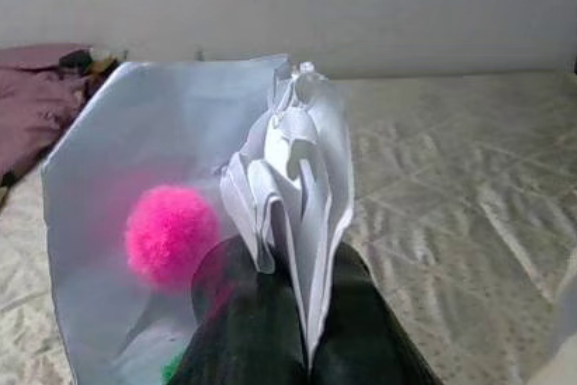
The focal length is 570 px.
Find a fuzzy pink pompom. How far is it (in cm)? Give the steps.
Location: (171, 235)
Endpoints: (141, 277), (197, 191)
Apparent size = sqrt((197 - 141)**2 + (277 - 191)**2) = 103 px
Physical size ~ 2.0 cm
Depth = focal length * physical size / apparent size = 570 * 2.0 / 103 = 11.1 cm
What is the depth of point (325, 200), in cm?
8.3
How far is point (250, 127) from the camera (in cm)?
12.0
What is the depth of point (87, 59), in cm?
127.4
